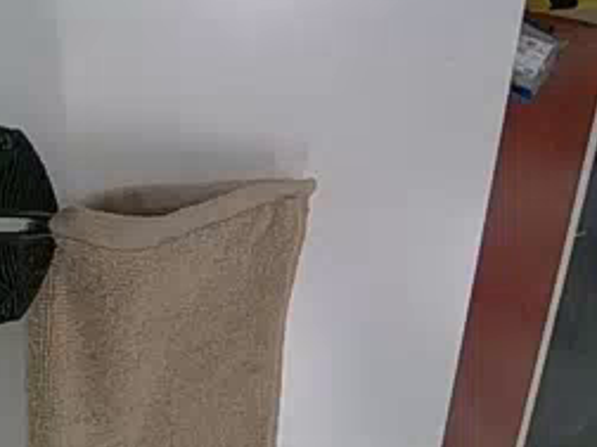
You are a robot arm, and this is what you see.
Depth order question: does the surface at x=283, y=431 come after the surface at x=583, y=320 going away from the camera? -> no
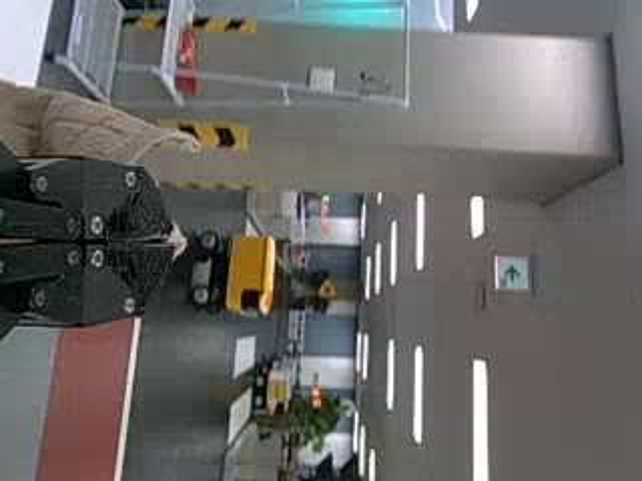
Depth order question: does the surface at x=311, y=157 come after the surface at x=175, y=219 going away from the camera? -> no
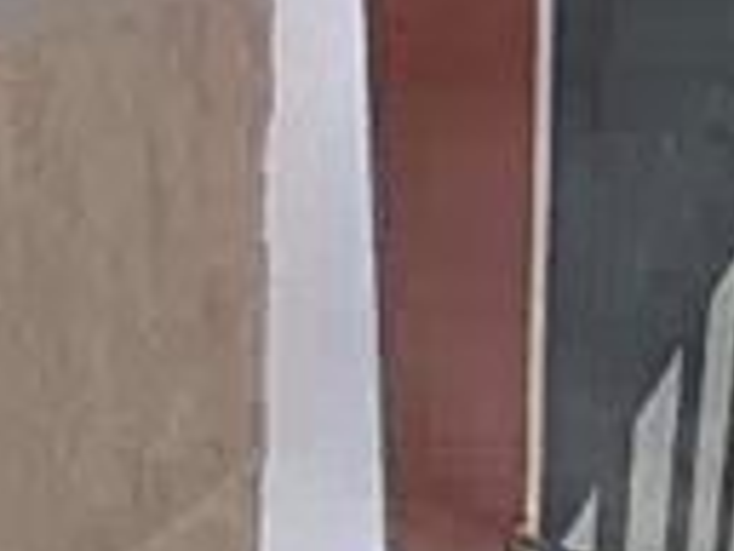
Depth order question: does the surface at x=427, y=129 come after the surface at x=713, y=496 going away from the camera? -> no
